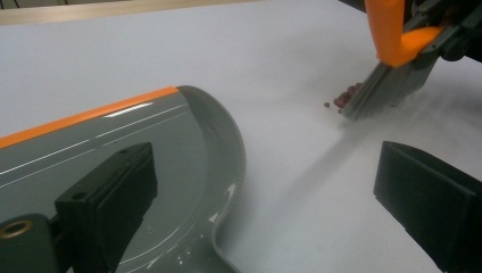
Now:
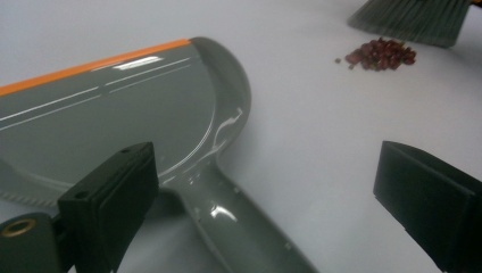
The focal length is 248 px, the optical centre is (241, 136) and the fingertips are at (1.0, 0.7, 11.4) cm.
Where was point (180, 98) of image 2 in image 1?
[172, 152]
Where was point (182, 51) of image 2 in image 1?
[171, 99]
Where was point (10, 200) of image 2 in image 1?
out of view
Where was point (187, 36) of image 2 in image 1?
[174, 84]
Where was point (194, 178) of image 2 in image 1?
[185, 255]
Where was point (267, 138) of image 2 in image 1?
[263, 197]
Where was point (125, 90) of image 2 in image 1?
[119, 143]
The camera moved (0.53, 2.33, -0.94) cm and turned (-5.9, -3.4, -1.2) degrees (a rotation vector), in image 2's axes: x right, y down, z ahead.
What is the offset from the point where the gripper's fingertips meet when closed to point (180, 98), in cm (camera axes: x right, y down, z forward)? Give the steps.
In image 1: (172, 152)
Lens distortion: small
Without the rotation = (172, 152) rotated by (5.9, 3.4, 1.2) degrees = (188, 125)
Parallax in y = 125 - 98 = 27 px
Pixels from centre = 125 - 136 = -11 px
Depth = (focal length * move down - pixels from centre * move ahead) / parallax = (248 * 2.33 - (-11) * (-0.94)) / 27 = (577.84 - 10.34) / 27 = 567.5 / 27 = 21.0 cm
Right of the camera = (x - centre x) * depth / focal length = (180 - 241) * 21.0 / 248 = -5.2 cm
Down from the camera = (y - centre y) * depth / focal length = (98 - 136) * 21.0 / 248 = -3.2 cm
Offset = (right, down, depth) - fingertips = (-5.2, -3.2, 21.0) - (1.0, 0.7, 11.4) = (-6.2, -3.9, 9.6) cm
Between the fingers? no
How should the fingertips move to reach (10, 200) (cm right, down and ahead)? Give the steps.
In image 1: out of view, so can't triangulate
Depth ~ 13.3 cm
Right of the camera = (x - centre x) * depth / focal length = (10 - 241) * 13.3 / 248 = -12.4 cm
Down from the camera = (y - centre y) * depth / focal length = (200 - 136) * 13.3 / 248 = 3.4 cm
Offset = (right, down, depth) - fingertips = (-12.4, 3.4, 13.3) - (1.0, 0.7, 11.4) = (-13.4, 2.7, 1.9) cm
Between the fingers? no
